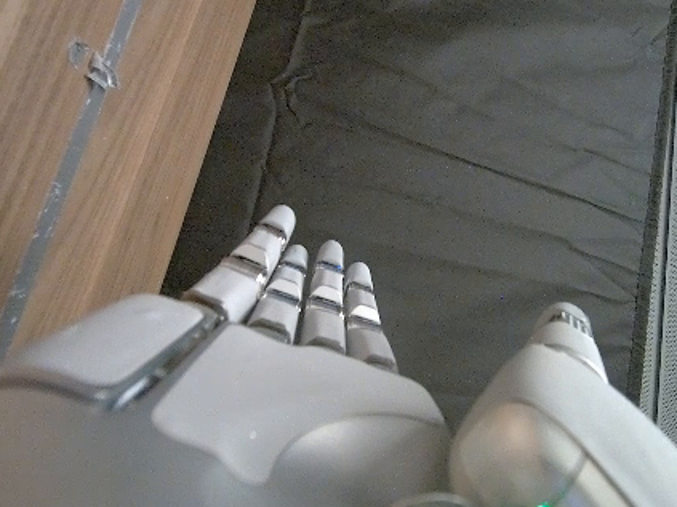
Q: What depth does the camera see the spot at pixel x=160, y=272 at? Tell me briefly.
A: 48.3 centimeters or so.
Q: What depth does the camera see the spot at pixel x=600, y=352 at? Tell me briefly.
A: 63.1 centimeters or so.
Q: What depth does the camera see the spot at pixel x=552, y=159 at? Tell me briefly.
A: 65.1 centimeters or so.
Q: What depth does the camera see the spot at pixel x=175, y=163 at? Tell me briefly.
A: 44.0 centimeters or so.
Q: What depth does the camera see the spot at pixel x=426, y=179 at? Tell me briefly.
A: 60.0 centimeters or so.
